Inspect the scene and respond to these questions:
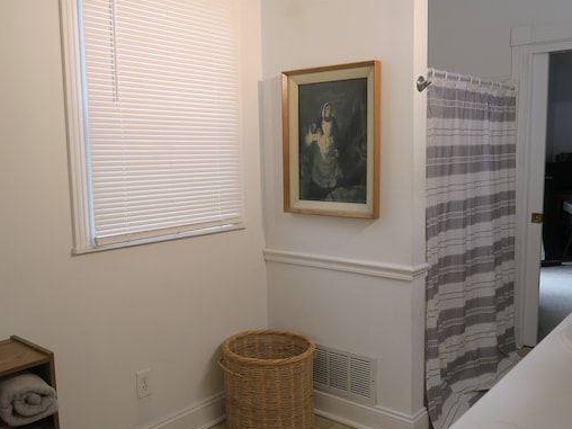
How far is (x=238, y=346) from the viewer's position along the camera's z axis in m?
2.80

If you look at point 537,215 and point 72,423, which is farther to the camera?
point 537,215

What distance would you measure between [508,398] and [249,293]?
5.81ft

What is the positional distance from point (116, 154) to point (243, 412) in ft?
4.22

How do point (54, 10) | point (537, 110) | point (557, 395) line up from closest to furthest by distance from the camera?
1. point (557, 395)
2. point (54, 10)
3. point (537, 110)

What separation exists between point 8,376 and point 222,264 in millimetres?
1217

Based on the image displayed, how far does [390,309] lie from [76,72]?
166 centimetres

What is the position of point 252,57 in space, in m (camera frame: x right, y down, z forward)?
(-0.17, -0.79, 2.85)

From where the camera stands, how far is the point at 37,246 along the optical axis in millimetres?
2019

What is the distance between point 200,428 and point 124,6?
1.92 meters

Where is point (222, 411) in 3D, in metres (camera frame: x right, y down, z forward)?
(-0.32, 0.99, 2.80)

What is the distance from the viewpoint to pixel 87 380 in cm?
220

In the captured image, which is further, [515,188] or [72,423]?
[515,188]

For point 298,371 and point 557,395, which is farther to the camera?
point 298,371

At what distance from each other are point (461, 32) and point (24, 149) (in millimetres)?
2824

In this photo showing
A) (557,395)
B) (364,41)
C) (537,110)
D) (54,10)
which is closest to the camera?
(557,395)

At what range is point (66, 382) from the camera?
214 centimetres

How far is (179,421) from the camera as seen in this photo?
8.44 ft

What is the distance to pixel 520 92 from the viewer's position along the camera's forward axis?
3.51 m

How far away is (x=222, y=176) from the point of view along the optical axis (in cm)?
272

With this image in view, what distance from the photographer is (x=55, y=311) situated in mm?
2086

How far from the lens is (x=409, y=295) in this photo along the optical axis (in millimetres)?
2510

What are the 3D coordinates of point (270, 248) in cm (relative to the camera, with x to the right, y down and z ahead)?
(-8, 18, 297)
